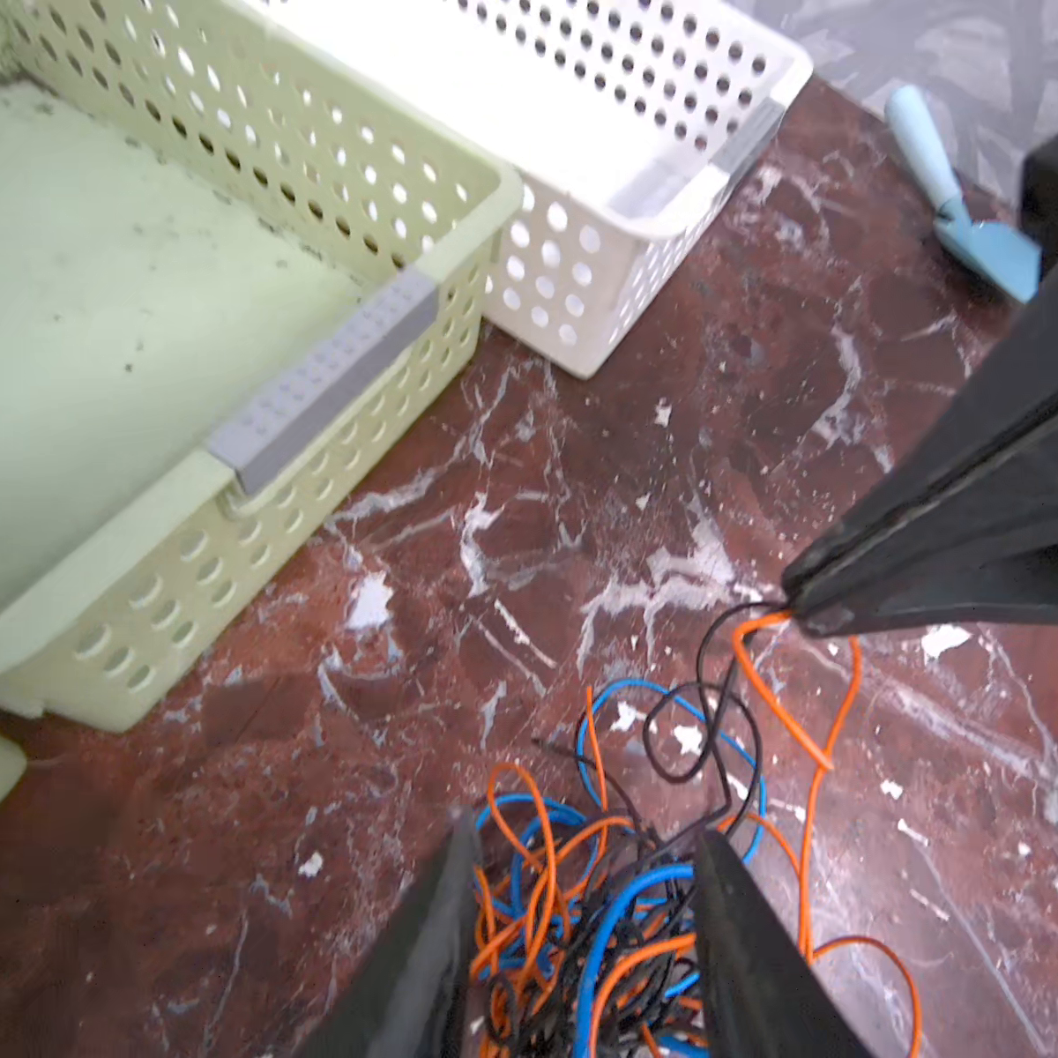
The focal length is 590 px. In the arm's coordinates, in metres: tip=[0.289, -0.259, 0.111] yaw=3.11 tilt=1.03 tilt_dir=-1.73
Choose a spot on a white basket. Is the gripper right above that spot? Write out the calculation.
White basket: pixel (630, 100)
Where the gripper would land: (513, 887)
Error right in the image ≈ 0.046 m
Error up in the image ≈ 0.404 m
Image right, in the arm's axes = (cos(yaw), sin(yaw)) = (cos(3.11), sin(3.11)) = (-1.000, 0.032)
Image up, in the arm's axes = (-sin(yaw), cos(yaw)) = (-0.032, -1.000)
Move = error right * image right + error up * image up = 0.046 * (-1.000, 0.032) + 0.404 * (-0.032, -1.000) = (-0.059, -0.403) m
Goal = tip + move = (0.289, -0.259) + (-0.059, -0.403) = (0.230, -0.662) m
Distance to move = sqrt((-0.059)^2 + (-0.403)^2) = 0.407 m
Lined up (within 0.02 m)? 0.407 >= 0.02, so no
